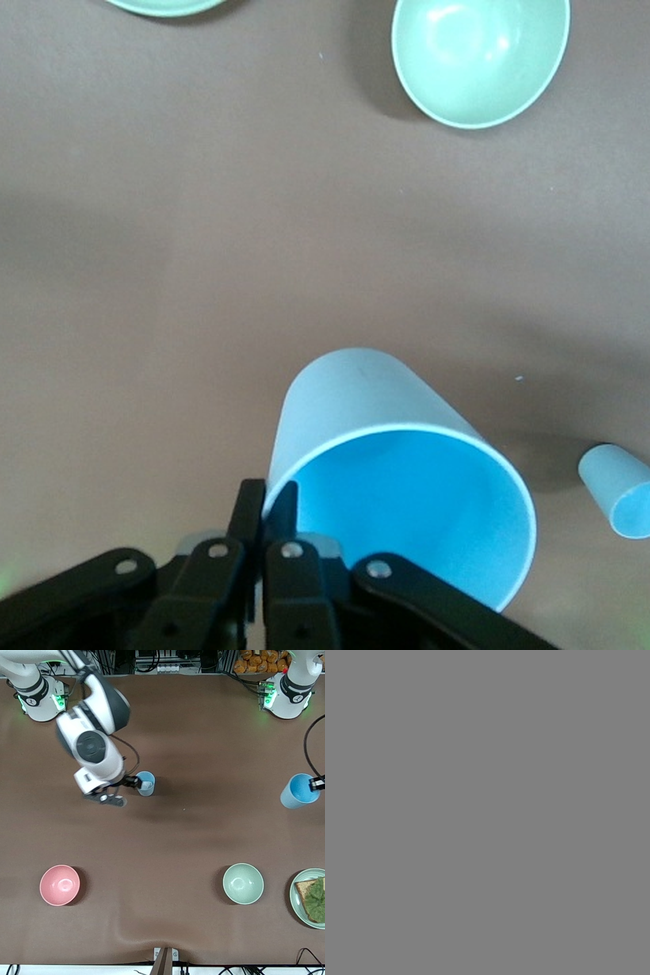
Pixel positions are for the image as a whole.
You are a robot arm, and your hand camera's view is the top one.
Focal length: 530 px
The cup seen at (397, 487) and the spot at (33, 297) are 16.9 inches apart.
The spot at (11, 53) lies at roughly 16.4 inches from the camera.
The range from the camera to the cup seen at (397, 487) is 8.3 inches.
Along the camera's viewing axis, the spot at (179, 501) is 23.5 inches out.
